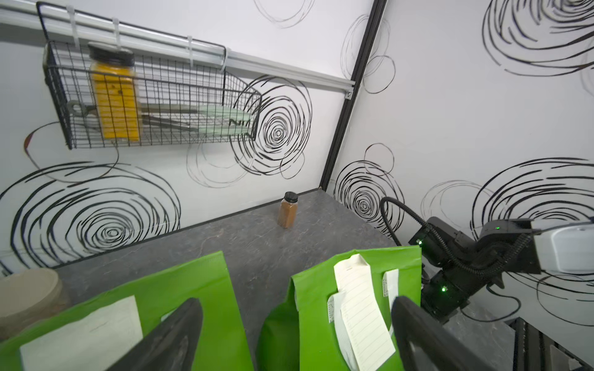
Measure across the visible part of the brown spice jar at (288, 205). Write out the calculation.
Actual size ≈ 11.3 cm
Opposite edges: (284, 227), (292, 192)
Size in pixels = sqrt((292 - 284)^2 + (227 - 192)^2) = 36 px
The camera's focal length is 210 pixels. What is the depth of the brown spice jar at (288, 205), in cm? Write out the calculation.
Distance from the camera = focal length * actual size / size in pixels = 210 * 11.3 / 36 = 65.9 cm
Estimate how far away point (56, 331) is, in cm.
16.1
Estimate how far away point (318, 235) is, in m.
0.68
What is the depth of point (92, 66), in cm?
24.1
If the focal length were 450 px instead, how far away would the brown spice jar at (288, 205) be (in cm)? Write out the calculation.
Distance from the camera = focal length * actual size / size in pixels = 450 * 11.3 / 36 = 141.2 cm
